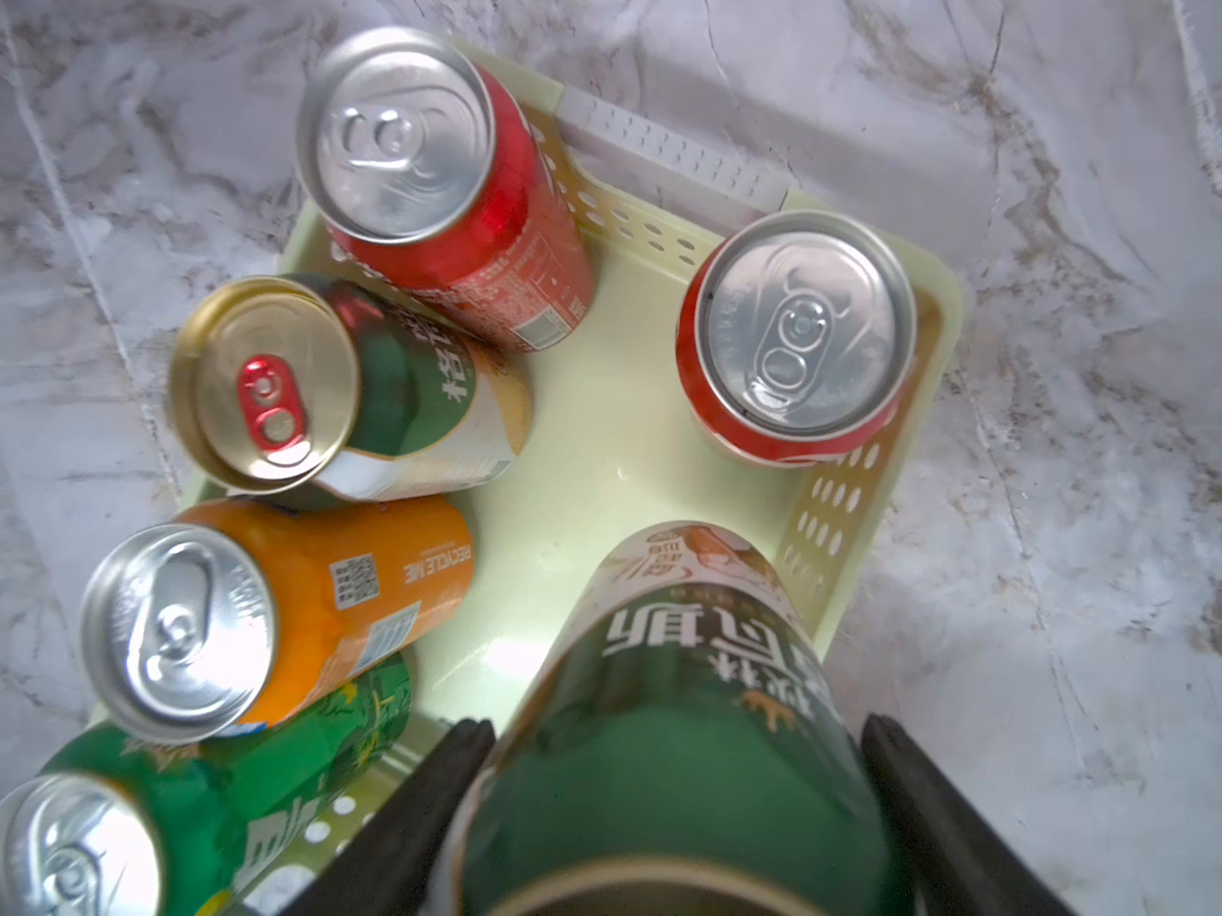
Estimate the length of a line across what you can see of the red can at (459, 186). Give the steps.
True span ≈ 6.1 cm
Edge pixels: (338, 247), (536, 148)
Span in the image = √((536 − 338)² + (247 − 148)²) = 221 px
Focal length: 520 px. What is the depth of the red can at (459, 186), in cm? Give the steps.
Depth = focal length × true span ÷ span in the image = 520 × 6.1 ÷ 221 = 14.4 cm
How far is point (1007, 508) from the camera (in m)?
0.24
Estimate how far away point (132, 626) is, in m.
0.14
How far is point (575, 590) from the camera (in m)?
0.25
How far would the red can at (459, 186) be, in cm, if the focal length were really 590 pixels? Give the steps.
Depth = focal length × true span ÷ span in the image = 590 × 6.1 ÷ 221 = 16.3 cm
